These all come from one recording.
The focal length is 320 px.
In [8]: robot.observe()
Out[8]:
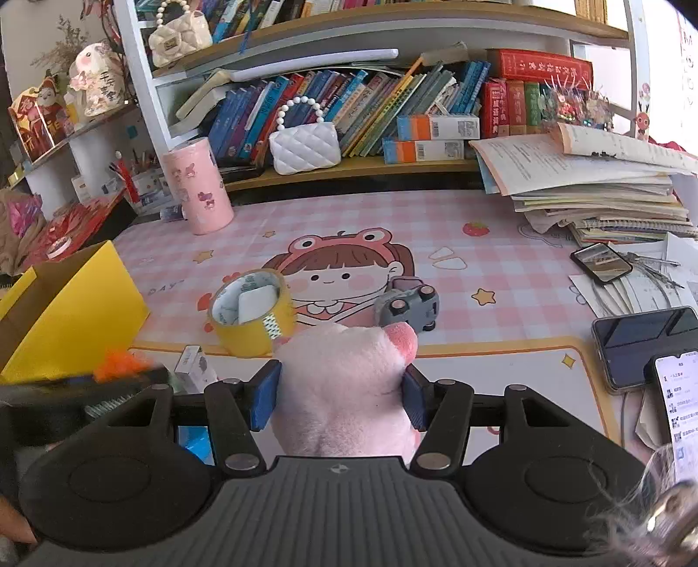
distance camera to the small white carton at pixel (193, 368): 240 millimeters
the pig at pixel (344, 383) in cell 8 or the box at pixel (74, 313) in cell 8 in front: the pig
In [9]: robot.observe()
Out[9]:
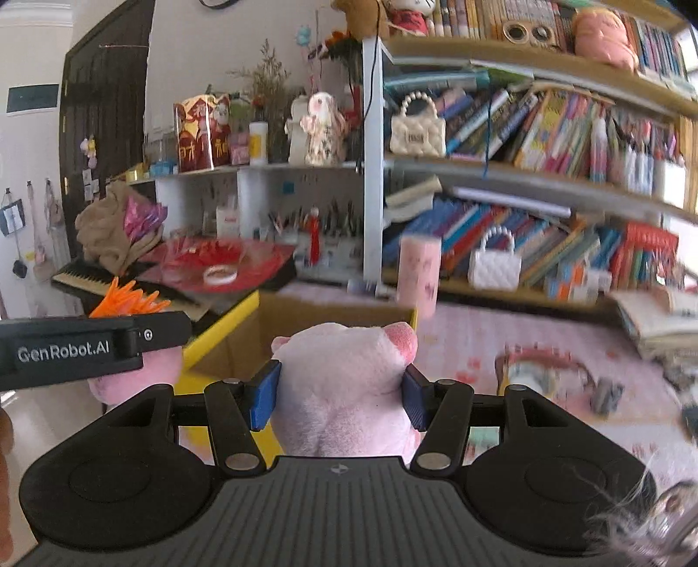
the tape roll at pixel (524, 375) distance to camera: 425 millimeters
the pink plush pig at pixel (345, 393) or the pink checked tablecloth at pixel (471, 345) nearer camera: the pink plush pig
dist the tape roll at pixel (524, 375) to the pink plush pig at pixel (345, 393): 428 millimeters
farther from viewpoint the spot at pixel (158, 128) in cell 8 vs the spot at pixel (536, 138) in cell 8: the spot at pixel (158, 128) in cell 8
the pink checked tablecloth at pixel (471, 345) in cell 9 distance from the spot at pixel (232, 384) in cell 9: 549 millimeters
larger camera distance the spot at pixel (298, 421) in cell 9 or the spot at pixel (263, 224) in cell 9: the spot at pixel (263, 224) in cell 9
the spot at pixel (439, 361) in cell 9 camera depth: 521 millimeters
